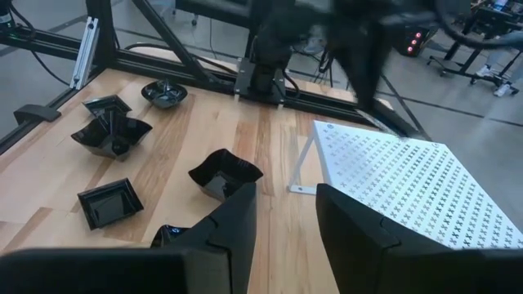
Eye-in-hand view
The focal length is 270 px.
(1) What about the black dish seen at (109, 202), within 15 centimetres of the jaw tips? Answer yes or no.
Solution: No.
